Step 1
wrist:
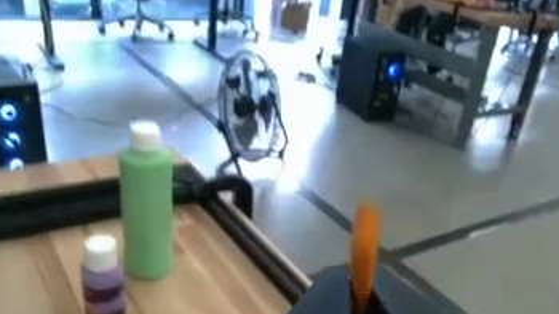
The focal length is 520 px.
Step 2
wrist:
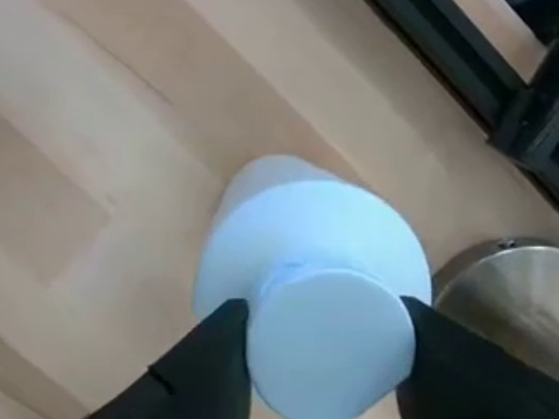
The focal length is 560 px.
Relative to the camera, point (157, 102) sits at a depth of twenty-four centimetres.
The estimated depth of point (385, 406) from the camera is twenty-six centimetres.
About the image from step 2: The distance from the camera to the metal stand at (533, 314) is twenty-four centimetres.
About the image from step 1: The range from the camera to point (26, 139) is two hundred twenty-one centimetres.
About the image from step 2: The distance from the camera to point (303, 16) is twenty-four centimetres.
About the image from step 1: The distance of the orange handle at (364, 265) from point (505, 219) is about two hundred sixty-six centimetres.
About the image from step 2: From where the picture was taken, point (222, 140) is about twenty-four centimetres away.
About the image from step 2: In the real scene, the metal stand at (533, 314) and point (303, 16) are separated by sixteen centimetres, point to point.
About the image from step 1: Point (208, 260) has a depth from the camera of fifty-eight centimetres.
